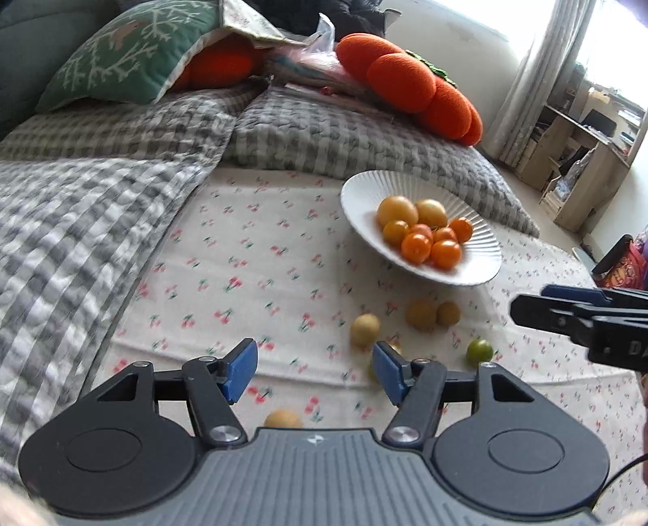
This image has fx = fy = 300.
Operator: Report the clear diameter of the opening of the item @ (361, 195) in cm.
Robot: 20
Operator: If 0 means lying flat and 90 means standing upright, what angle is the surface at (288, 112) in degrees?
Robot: 4
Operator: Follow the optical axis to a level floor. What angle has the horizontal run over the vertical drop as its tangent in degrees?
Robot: 46
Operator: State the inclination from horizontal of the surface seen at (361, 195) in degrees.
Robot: 30
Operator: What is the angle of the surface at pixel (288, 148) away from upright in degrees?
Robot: 20
